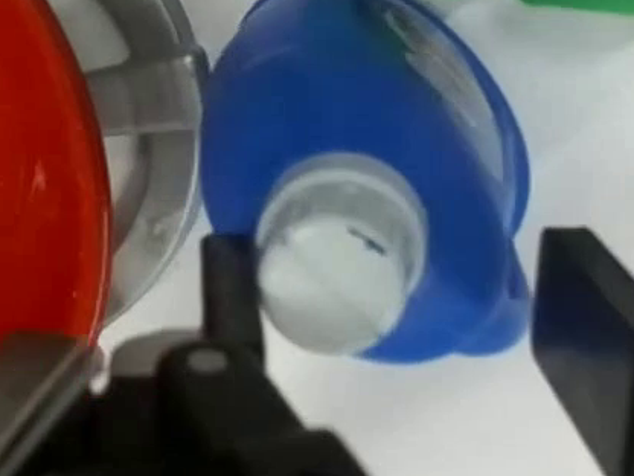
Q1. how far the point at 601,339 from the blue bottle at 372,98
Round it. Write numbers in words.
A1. six centimetres

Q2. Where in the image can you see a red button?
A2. no red button in this image

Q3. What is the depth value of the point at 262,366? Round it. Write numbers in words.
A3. thirteen centimetres

